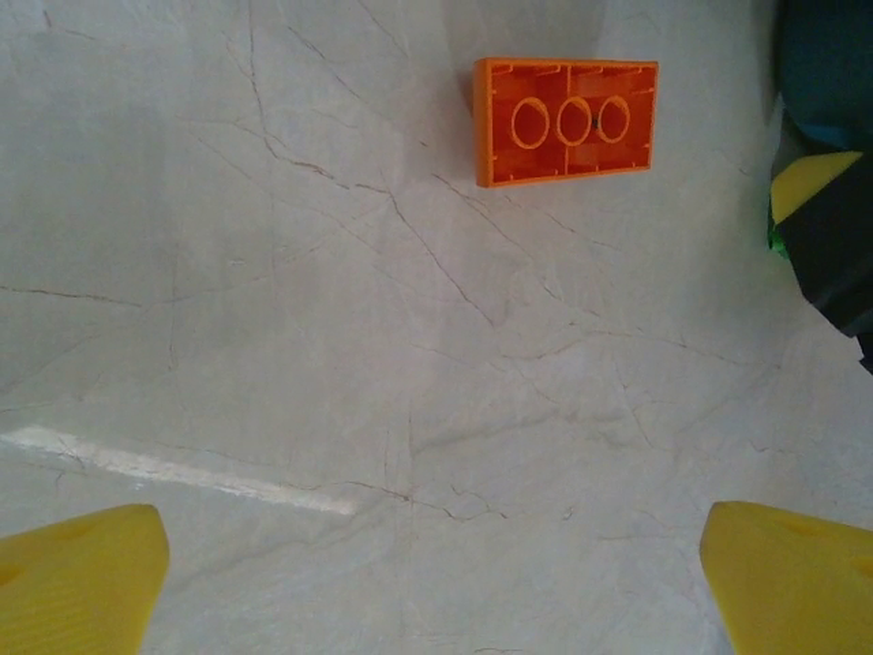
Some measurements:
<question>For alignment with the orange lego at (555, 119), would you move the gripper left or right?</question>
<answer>right</answer>
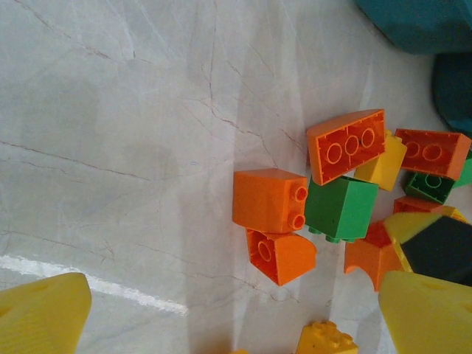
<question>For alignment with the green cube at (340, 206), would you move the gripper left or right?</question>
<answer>right</answer>
